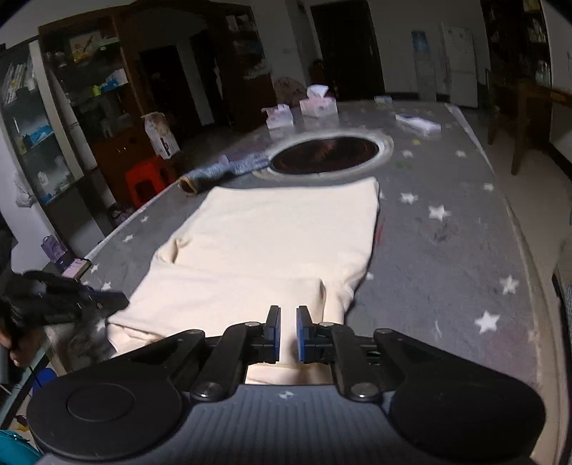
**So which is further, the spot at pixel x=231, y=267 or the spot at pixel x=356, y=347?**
the spot at pixel x=231, y=267

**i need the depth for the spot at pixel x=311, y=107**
79.7 cm

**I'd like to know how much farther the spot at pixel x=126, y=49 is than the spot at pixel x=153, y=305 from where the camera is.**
137.1 cm

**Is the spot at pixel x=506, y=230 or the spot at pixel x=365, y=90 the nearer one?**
the spot at pixel x=506, y=230

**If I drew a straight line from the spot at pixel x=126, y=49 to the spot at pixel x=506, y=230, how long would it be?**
291.3 cm

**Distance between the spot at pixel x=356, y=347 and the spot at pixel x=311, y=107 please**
87.8 cm

